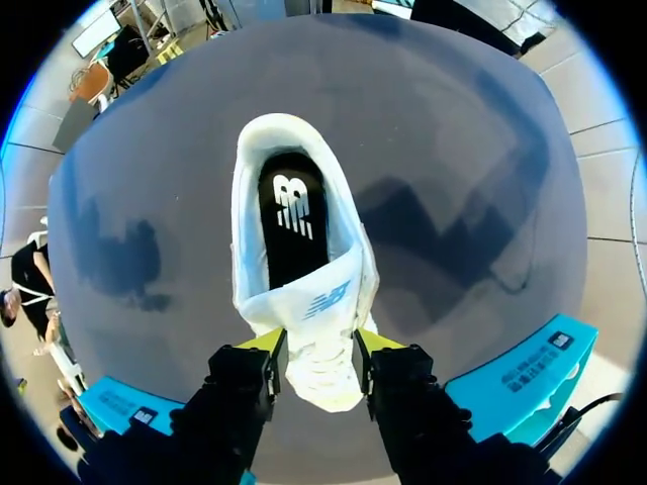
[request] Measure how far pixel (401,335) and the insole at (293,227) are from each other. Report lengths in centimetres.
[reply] 18.1 centimetres
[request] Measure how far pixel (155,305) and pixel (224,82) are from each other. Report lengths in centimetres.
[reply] 33.8 centimetres
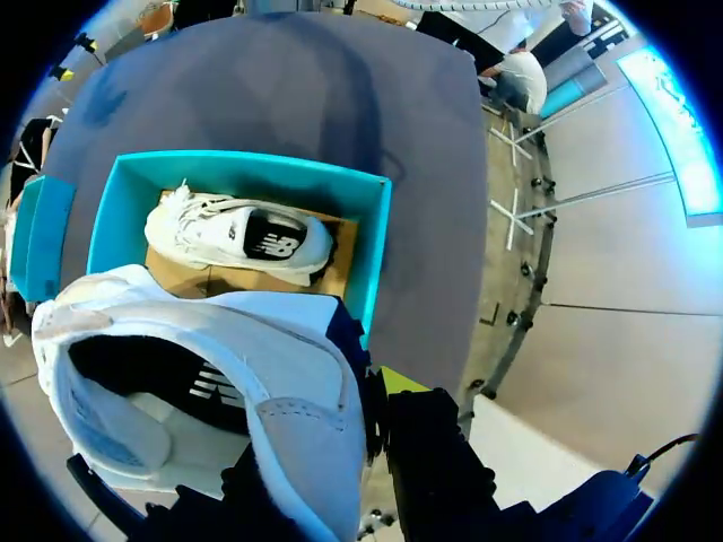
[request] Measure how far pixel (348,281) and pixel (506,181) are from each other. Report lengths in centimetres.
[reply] 157.1 centimetres
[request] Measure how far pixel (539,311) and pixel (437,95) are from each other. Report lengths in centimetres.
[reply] 141.2 centimetres
